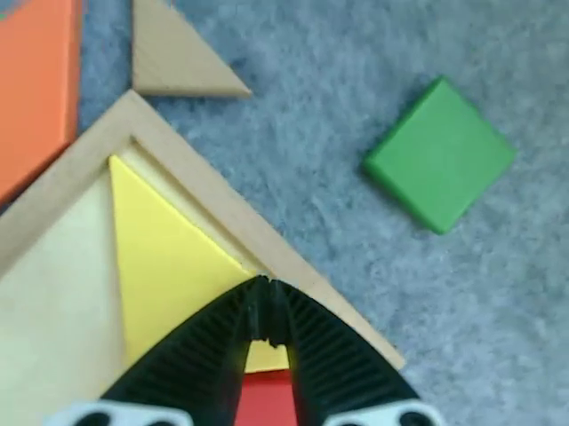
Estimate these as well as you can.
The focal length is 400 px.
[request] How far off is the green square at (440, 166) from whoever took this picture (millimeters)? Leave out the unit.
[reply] 123
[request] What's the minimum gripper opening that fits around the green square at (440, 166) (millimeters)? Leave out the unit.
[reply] 34
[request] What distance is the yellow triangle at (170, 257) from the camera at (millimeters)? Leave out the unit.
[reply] 117
